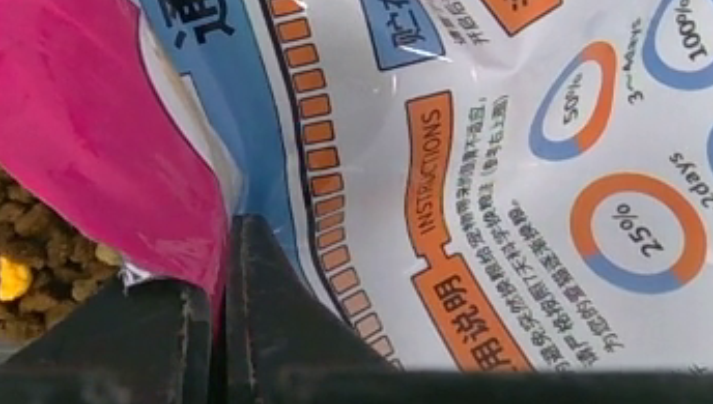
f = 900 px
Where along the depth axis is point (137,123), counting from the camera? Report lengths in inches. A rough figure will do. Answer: roughly 5 in
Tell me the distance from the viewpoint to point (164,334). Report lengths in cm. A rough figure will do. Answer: roughly 9 cm
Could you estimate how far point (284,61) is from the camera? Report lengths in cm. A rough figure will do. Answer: roughly 14 cm
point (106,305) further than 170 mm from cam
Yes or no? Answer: no
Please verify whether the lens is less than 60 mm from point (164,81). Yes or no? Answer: no
